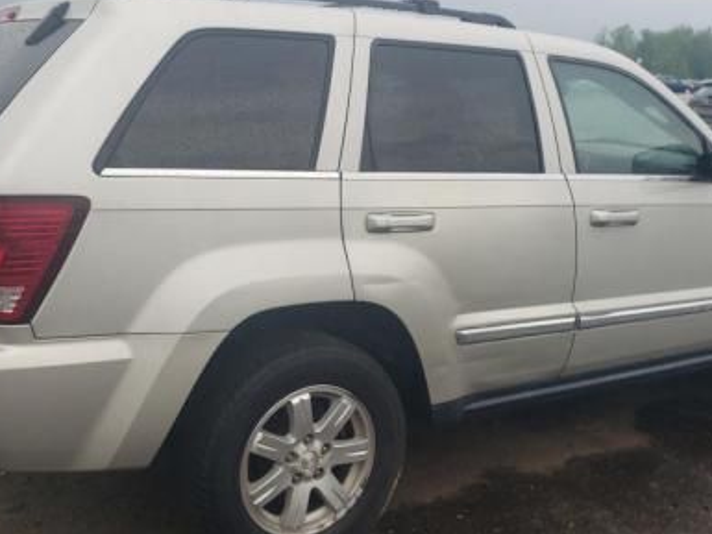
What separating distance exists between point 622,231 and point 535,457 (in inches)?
42.2

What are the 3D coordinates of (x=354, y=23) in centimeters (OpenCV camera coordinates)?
(-1, -85, 309)

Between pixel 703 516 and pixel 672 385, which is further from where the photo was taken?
pixel 672 385

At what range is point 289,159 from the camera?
284 cm

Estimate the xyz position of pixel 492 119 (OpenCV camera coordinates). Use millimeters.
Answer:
(517, -559, 3337)

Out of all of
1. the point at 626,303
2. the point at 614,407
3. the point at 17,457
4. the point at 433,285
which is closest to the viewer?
the point at 17,457

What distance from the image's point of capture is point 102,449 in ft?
8.59

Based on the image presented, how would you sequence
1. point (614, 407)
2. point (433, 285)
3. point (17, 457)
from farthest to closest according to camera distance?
point (614, 407) → point (433, 285) → point (17, 457)

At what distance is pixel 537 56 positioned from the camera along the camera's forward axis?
3.50 m

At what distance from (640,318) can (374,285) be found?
137 centimetres

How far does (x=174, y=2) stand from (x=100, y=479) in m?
1.94

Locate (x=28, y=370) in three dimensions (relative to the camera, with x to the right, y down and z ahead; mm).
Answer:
(-898, 284, 2439)

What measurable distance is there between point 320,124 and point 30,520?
1.82m

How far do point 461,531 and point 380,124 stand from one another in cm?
150

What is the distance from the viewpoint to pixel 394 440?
3.08 metres

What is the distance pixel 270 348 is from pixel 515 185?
3.70ft

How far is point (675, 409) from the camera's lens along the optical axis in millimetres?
4480

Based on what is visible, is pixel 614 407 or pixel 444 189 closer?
pixel 444 189

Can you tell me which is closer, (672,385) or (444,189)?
(444,189)

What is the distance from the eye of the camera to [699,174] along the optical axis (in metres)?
3.81

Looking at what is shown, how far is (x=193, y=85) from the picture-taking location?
8.97 feet

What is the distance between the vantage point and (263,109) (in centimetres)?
284

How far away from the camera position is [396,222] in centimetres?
295
